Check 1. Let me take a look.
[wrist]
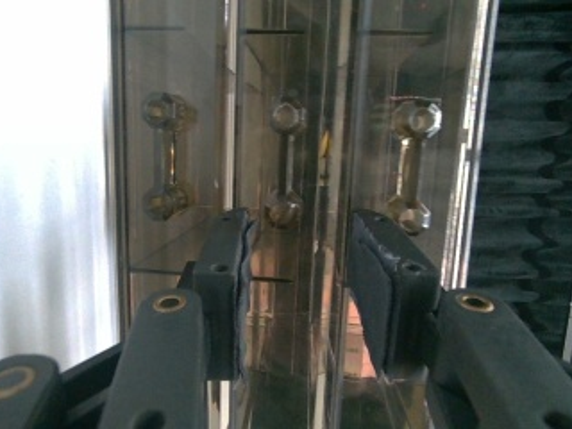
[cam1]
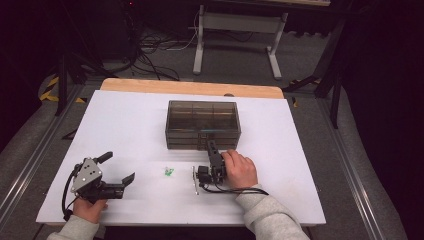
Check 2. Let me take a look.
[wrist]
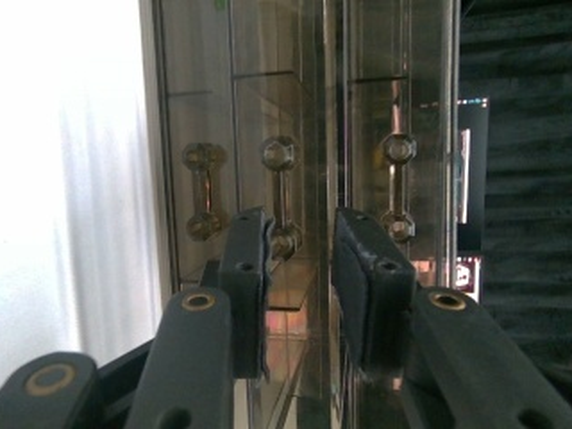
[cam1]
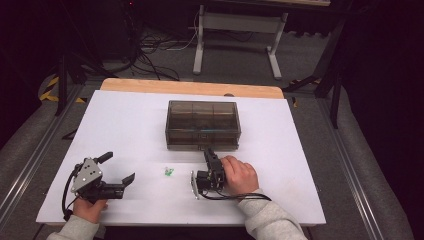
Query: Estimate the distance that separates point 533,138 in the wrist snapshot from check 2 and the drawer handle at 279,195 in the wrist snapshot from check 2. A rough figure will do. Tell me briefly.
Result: Straight line: 217 centimeters.
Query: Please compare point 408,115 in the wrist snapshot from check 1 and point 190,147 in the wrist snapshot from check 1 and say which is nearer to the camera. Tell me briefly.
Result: That would be point 408,115 in the wrist snapshot from check 1.
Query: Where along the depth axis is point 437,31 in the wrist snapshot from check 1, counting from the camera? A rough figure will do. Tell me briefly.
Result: Its depth is about 10 centimeters.
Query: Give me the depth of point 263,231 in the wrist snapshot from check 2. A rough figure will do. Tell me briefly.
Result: Looks like 10 centimeters.
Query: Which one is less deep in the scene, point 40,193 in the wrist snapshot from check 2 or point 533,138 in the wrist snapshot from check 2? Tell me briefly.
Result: Point 40,193 in the wrist snapshot from check 2, by the look of it.
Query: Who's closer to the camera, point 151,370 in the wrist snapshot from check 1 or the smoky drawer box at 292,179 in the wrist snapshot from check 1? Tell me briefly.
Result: point 151,370 in the wrist snapshot from check 1
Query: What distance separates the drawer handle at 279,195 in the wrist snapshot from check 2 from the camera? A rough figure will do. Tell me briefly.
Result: Somewhere near 12 centimeters.
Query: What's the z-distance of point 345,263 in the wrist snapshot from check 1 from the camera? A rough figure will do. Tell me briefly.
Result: The camera is 10 centimeters from point 345,263 in the wrist snapshot from check 1.
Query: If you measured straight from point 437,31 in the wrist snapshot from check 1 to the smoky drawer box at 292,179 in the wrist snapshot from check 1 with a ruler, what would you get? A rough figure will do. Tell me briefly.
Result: I'd say 5 centimeters.
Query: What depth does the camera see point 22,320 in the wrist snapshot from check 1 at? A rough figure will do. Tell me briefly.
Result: I'd estimate 8 centimeters.
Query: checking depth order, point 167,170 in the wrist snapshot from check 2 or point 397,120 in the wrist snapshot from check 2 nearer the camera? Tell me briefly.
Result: Point 397,120 in the wrist snapshot from check 2, I think.
